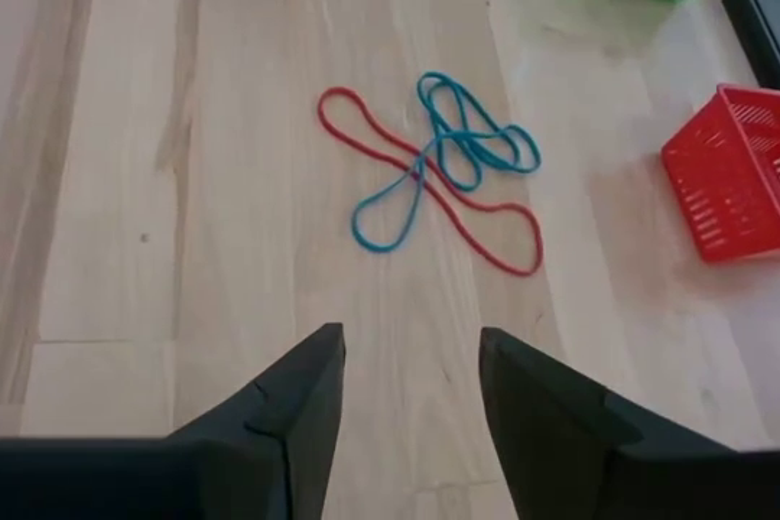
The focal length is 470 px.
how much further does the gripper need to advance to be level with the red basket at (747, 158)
18.2 cm
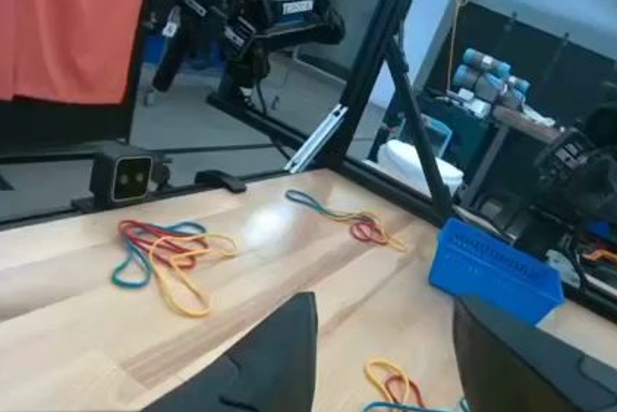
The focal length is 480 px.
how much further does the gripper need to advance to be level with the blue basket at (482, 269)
38.0 cm
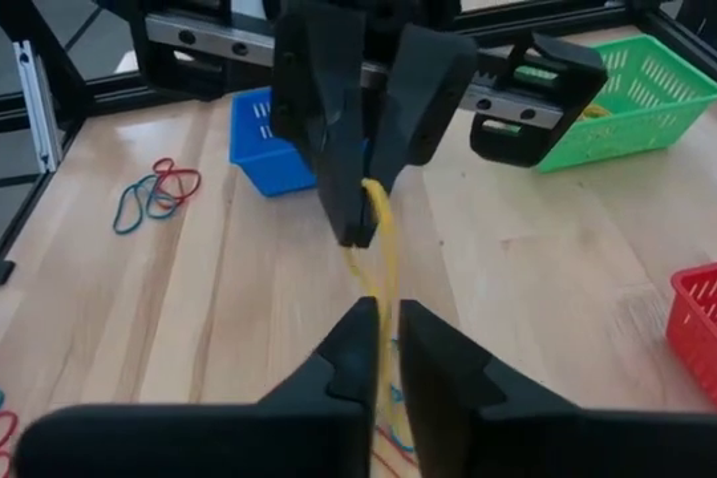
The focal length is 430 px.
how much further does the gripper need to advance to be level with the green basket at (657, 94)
32.7 cm
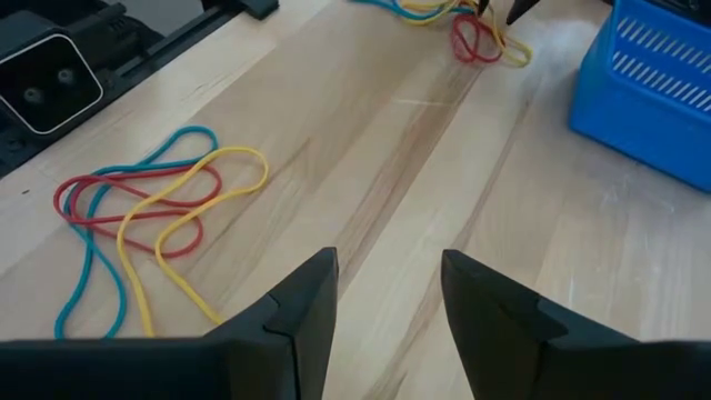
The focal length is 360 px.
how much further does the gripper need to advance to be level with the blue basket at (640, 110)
14.9 cm
